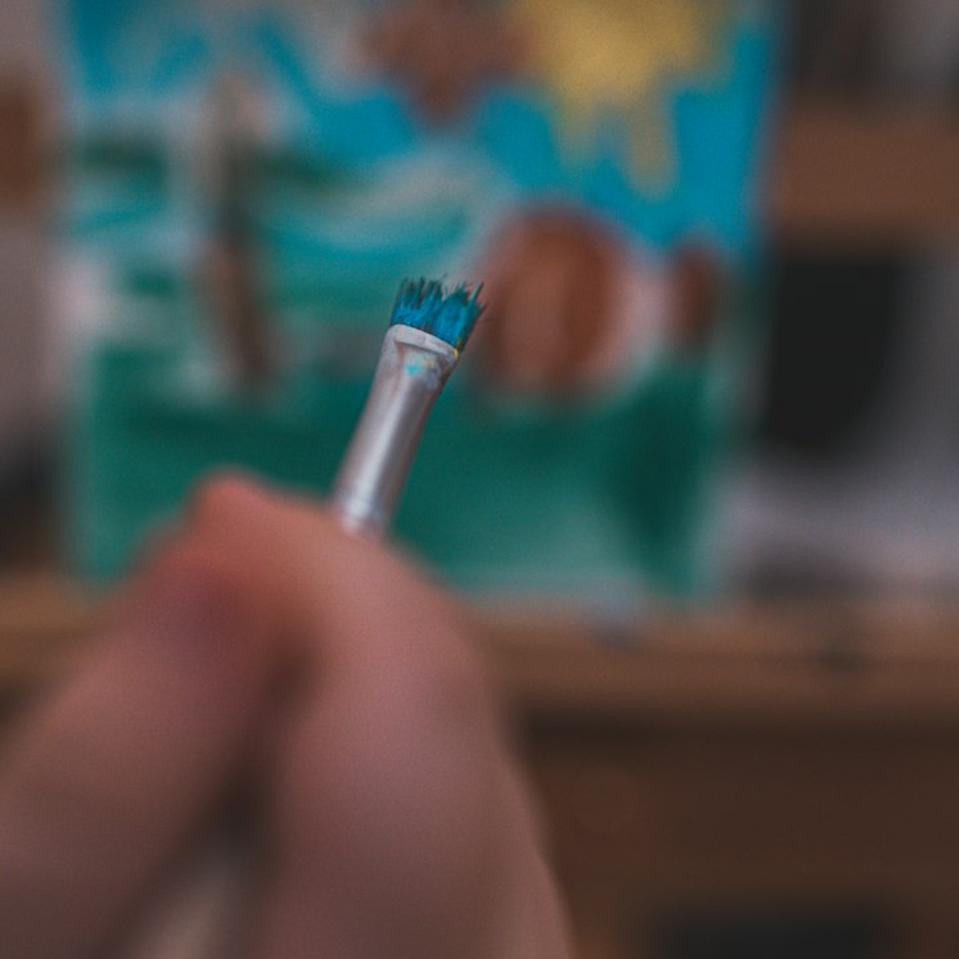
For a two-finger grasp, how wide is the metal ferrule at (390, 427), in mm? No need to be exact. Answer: 6
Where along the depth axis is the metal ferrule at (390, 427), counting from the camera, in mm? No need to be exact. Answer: 174
